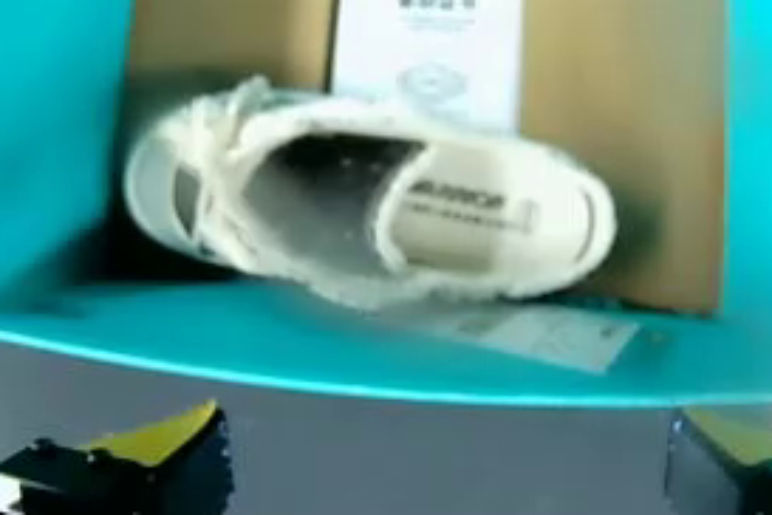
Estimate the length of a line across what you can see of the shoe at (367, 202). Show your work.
Actual size ≈ 8.6 cm
Edges: (343, 300), (392, 105)
Size in the image = √((392 − 343)² + (300 − 105)²) = 201 px
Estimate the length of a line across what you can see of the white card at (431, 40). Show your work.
Actual size ≈ 11.1 cm
Edges: (334, 34), (520, 47)
Size in the image = √((520 − 334)² + (47 − 34)²) = 186 px
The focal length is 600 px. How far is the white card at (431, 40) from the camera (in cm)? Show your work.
Depth = focal length × actual size / size in the image = 600 × 11.1 / 186 = 35.8 cm
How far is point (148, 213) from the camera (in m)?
0.290
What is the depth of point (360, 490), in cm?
34.9
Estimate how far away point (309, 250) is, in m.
0.259
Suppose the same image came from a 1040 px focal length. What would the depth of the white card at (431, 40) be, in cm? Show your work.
Depth = focal length × actual size / size in the image = 1040 × 11.1 / 186 = 62.1 cm
